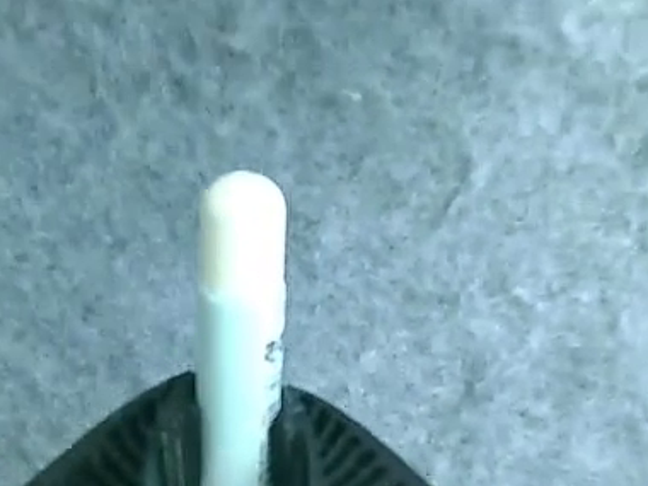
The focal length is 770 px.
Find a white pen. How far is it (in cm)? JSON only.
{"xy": [241, 283], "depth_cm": 11.0}
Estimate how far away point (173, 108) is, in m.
0.16
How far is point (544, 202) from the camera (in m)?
0.16
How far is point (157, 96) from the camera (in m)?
0.16
